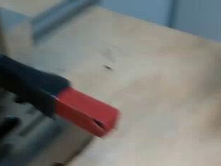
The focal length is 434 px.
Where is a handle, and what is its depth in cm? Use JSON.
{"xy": [84, 111], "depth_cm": 31.2}
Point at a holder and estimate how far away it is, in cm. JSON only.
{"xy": [15, 78], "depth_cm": 34.6}
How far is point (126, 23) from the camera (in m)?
0.737
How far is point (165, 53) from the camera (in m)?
0.661
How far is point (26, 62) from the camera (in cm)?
62.4
